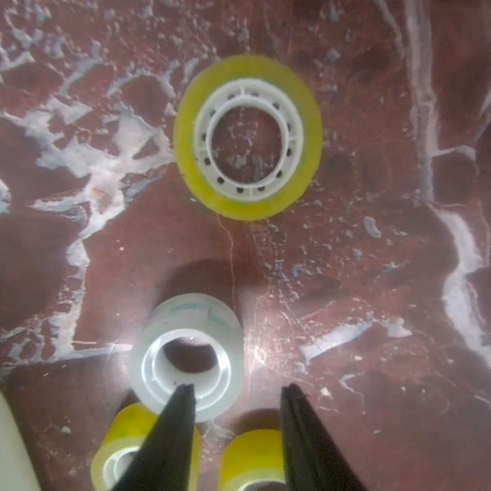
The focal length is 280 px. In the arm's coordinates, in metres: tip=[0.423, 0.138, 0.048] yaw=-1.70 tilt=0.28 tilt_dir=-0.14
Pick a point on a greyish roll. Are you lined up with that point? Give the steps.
Greyish roll: at (189, 315)
Going straight down, the gripper lands at: (238, 371)
Offset right in the image ≈ -0.019 m
Offset up in the image ≈ 0.023 m
Image right, in the arm's axes = (cos(yaw), sin(yaw)) = (cos(-1.70), sin(-1.70)) = (-0.129, -0.992)
Image up, in the arm's axes = (-sin(yaw), cos(yaw)) = (0.992, -0.129)
Move = offset right × image right + offset up × image up = -0.019 × (-0.129, -0.992) + 0.023 × (0.992, -0.129) = (0.025, 0.016) m
Goal = tip + move = (0.423, 0.138) + (0.025, 0.016) = (0.448, 0.154) m
Distance to move = √(0.025² + 0.016²) = 0.030 m
Lined up (within 0.02 m)? 0.030 ≥ 0.02, so no
